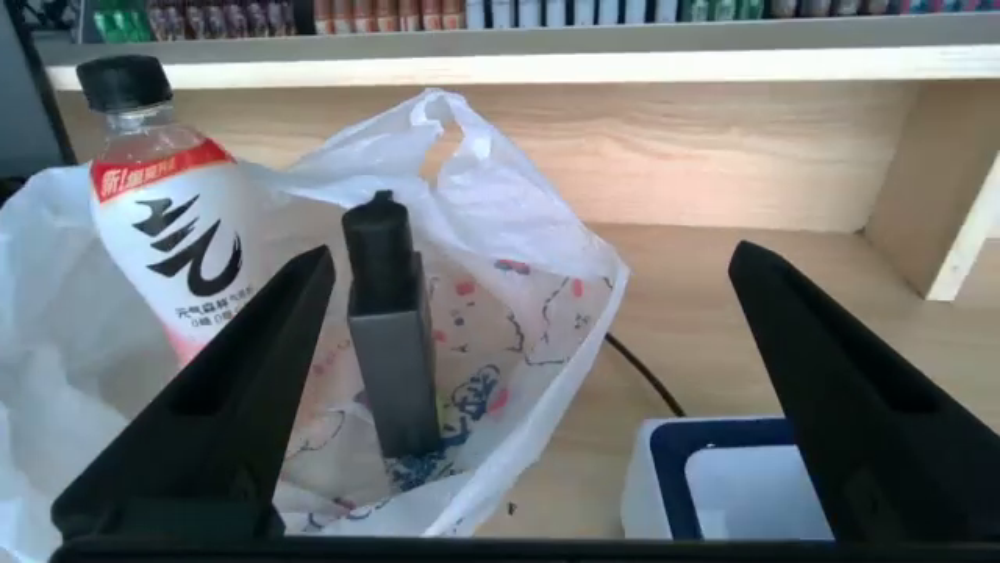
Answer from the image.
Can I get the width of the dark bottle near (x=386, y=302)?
1.4 inches.
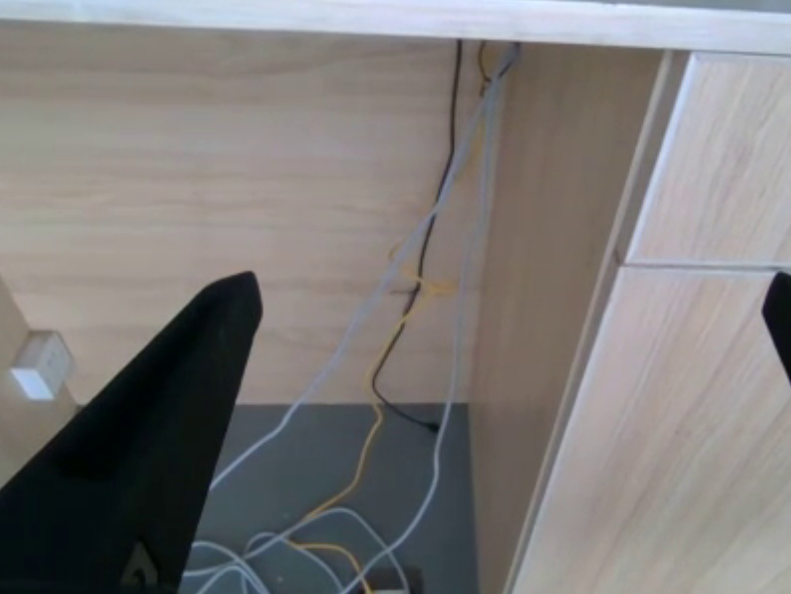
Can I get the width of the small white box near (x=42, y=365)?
3.2 inches.
